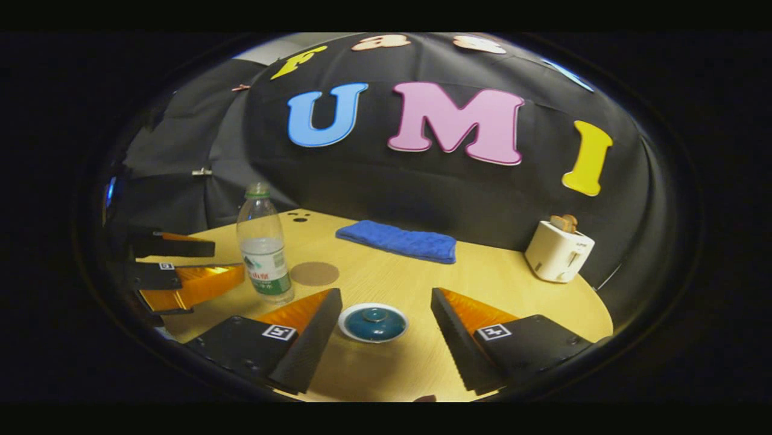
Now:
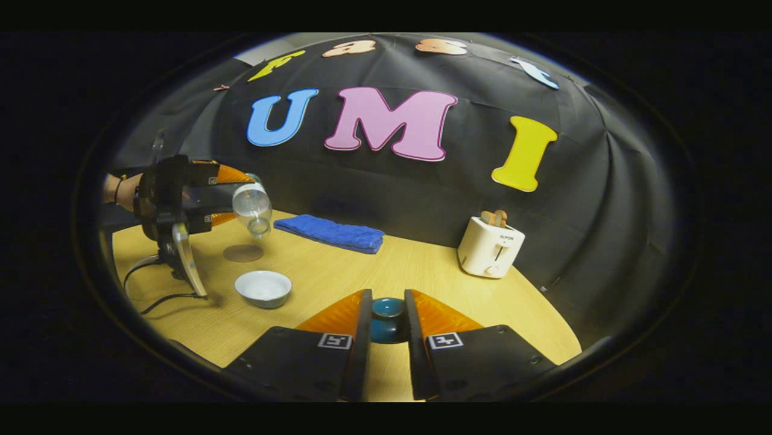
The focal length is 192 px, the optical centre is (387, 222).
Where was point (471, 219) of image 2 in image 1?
[541, 223]
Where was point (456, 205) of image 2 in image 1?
[526, 209]
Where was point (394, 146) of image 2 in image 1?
[469, 148]
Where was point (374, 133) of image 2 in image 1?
[445, 133]
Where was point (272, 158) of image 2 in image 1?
[323, 160]
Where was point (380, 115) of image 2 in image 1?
[448, 114]
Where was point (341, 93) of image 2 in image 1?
[397, 88]
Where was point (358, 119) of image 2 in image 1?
[424, 118]
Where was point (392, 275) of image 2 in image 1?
[477, 286]
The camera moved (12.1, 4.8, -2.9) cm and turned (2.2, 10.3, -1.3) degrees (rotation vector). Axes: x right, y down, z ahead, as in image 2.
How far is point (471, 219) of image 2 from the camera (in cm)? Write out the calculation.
Match in image 1: (541, 223)
Lens distortion: too large to triangulate
Estimated depth ≈ 57.8 cm
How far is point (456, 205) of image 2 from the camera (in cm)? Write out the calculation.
Match in image 1: (526, 209)
Lens distortion: too large to triangulate
Estimated depth ≈ 59.2 cm
